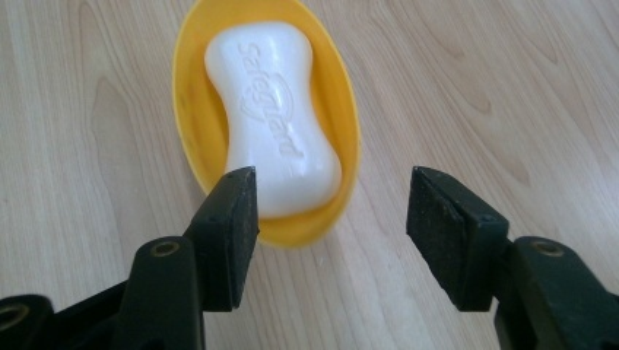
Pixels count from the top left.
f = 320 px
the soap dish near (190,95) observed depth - 14.4 cm
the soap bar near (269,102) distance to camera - 13.1 cm
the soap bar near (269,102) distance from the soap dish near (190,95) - 4.0 cm
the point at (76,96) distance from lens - 18.7 cm
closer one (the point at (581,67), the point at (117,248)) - the point at (117,248)
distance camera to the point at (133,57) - 19.5 cm
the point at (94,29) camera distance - 19.9 cm
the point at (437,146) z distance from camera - 19.1 cm
